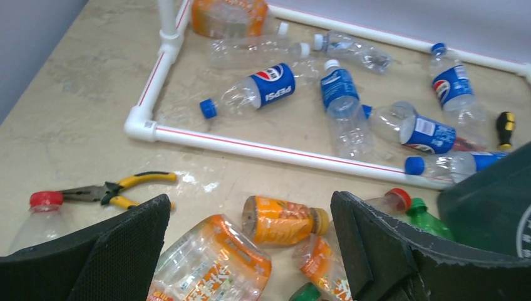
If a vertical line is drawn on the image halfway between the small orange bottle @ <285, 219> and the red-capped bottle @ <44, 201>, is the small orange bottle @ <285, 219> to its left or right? right
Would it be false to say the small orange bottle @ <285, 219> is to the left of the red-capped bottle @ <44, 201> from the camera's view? yes
